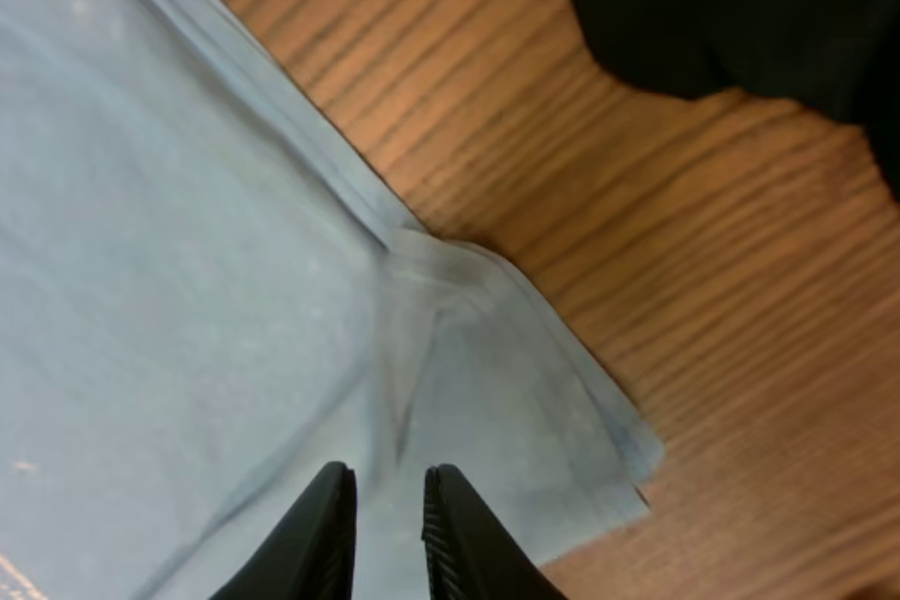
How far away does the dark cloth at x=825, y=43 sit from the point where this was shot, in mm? 159
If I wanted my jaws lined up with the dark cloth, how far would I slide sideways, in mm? 125 to the right
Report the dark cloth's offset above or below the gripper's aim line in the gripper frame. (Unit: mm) 70 up
